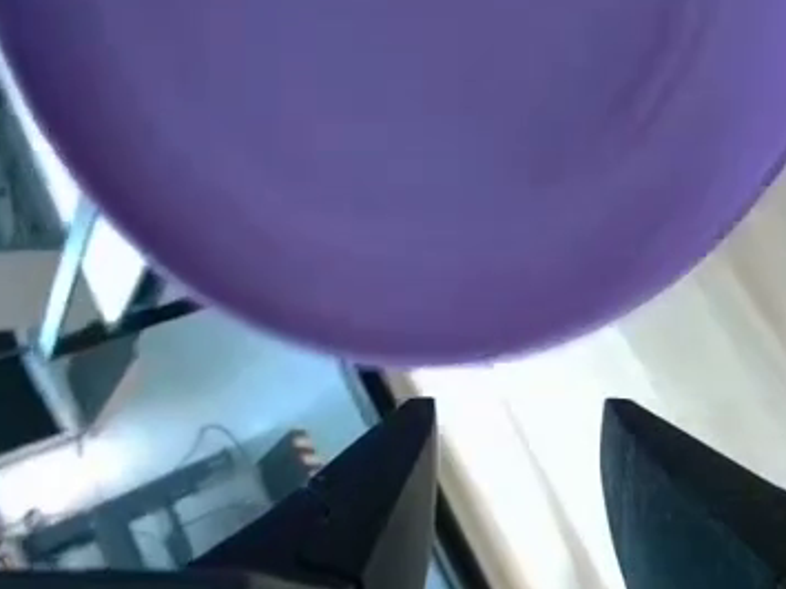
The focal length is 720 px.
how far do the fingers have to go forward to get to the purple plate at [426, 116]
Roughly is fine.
~8cm
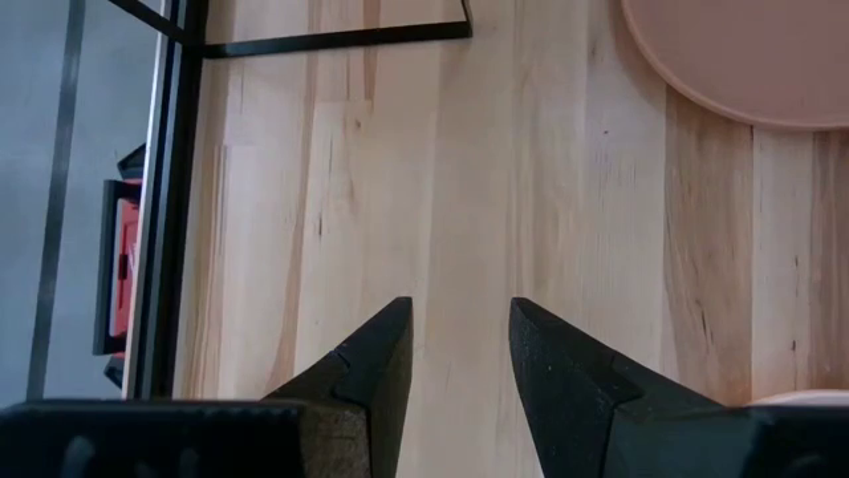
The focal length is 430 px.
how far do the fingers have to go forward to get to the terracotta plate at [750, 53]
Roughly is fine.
~16cm
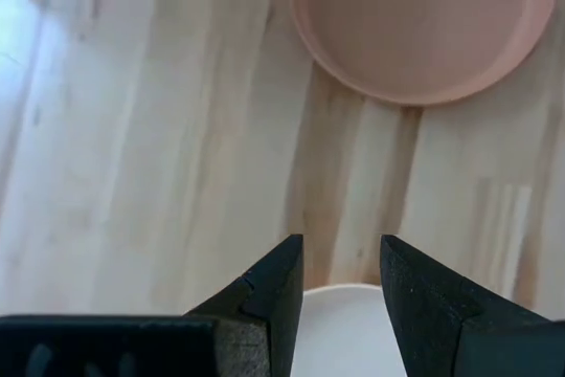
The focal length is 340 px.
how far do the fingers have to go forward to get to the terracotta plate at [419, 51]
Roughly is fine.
~18cm
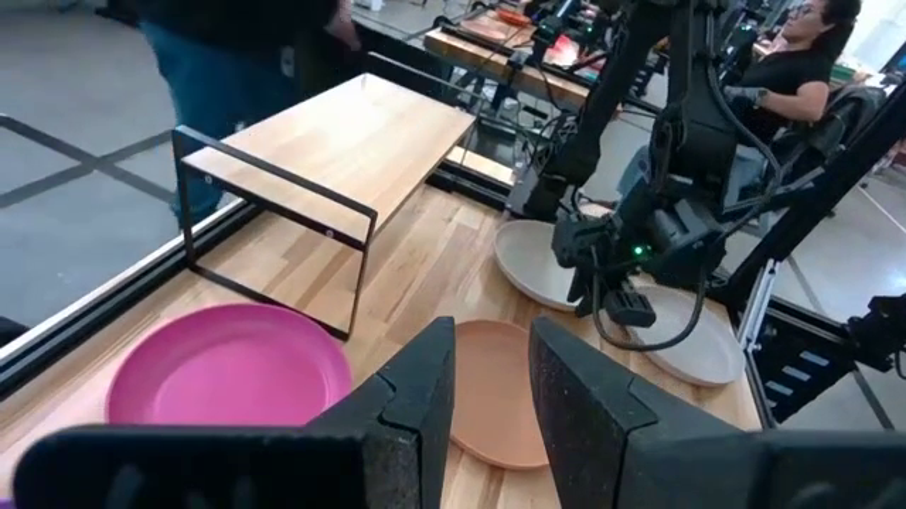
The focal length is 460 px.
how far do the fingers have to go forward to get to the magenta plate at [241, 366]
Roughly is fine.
~28cm
